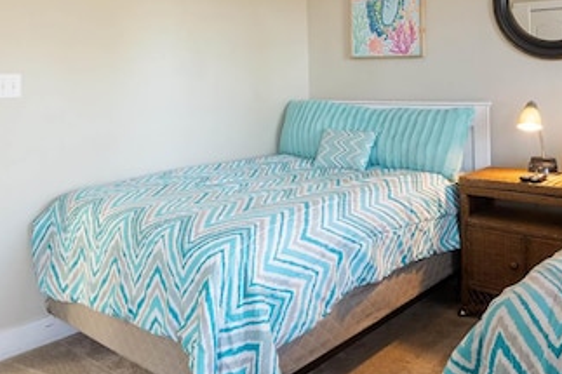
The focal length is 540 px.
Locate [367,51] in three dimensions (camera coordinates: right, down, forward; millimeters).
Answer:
(616, -961, 3732)

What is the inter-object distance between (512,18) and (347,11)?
3.97ft

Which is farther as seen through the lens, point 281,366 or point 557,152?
point 557,152

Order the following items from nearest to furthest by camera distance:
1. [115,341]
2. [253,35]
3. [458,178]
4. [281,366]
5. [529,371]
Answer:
[529,371] < [281,366] < [115,341] < [458,178] < [253,35]

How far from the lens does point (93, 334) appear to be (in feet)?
8.35

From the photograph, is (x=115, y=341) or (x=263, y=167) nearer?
(x=115, y=341)

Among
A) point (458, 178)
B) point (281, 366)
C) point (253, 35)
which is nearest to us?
point (281, 366)

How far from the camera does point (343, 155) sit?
331cm

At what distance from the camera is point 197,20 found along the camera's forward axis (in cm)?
333

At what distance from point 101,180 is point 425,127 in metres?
1.86

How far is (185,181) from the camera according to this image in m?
2.88

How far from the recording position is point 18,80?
260 cm

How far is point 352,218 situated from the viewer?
2.29 meters

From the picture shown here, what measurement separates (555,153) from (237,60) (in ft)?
6.75

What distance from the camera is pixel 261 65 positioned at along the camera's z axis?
3777 millimetres

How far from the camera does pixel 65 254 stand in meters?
2.53

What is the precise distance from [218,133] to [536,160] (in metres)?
1.93

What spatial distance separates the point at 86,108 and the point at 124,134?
0.26 meters

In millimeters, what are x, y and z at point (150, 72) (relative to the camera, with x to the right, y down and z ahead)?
(-748, -669, 3117)

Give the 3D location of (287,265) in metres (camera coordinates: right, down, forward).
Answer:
(0.03, 0.27, 1.96)

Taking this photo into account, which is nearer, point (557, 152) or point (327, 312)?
point (327, 312)

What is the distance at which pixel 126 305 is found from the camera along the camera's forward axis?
2154mm

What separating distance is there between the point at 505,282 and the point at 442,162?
72 centimetres
